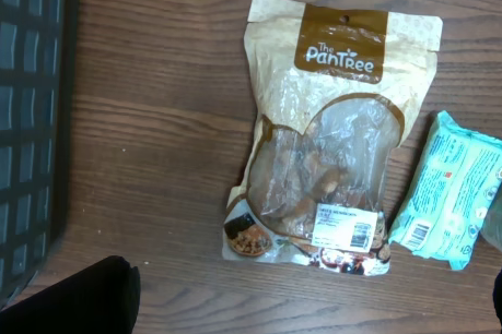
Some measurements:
(1) how far is the snack pouch @ (341, 62) away from the gripper tips
Use mm.
Solution: 211 mm from the fingertips.
(2) Is the white barcode label @ (343, 227) less than 100 mm away from the gripper tips or not? Write 1 for yes and 0 for no.
Solution: 0
